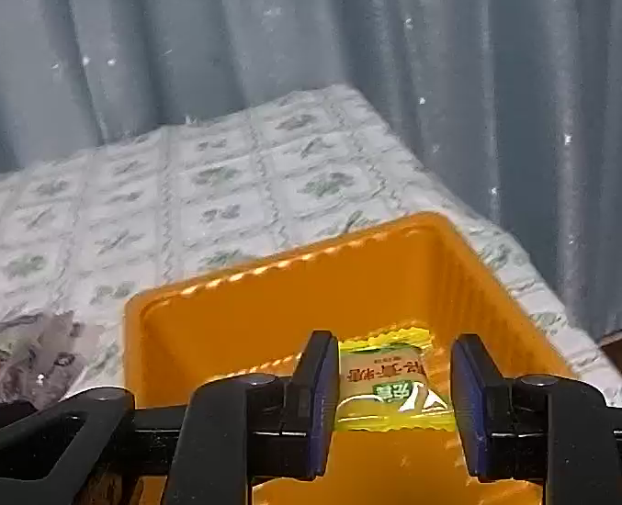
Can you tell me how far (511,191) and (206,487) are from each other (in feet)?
3.503

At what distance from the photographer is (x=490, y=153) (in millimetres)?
1059

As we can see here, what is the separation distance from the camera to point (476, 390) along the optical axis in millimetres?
106

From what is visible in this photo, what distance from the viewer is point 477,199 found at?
43.26 inches

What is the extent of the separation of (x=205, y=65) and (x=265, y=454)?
87.2 centimetres

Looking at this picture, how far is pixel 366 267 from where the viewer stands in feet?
1.457

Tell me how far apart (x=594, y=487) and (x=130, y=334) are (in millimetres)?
364

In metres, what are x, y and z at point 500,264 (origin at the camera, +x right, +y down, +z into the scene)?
(0.137, 0.010, 0.489)

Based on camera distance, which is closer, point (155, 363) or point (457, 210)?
point (155, 363)

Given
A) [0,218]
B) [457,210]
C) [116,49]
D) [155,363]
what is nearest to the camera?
[155,363]

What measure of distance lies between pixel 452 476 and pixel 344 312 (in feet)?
0.461

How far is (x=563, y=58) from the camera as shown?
89.7 centimetres

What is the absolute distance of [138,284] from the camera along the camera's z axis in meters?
0.560

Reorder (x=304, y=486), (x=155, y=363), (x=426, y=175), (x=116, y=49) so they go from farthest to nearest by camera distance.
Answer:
(x=116, y=49)
(x=426, y=175)
(x=155, y=363)
(x=304, y=486)

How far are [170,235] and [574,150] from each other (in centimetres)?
64.0

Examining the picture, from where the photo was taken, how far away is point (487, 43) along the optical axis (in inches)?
38.00

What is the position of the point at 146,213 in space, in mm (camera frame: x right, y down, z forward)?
(-163, -36, 668)

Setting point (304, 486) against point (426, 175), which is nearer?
point (304, 486)

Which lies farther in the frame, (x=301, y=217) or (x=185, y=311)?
(x=301, y=217)

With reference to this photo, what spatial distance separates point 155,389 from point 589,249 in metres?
0.949

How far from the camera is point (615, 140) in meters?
1.116

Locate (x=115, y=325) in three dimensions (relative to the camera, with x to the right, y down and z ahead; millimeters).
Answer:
(-152, 58, 517)

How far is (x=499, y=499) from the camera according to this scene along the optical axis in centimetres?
32.4
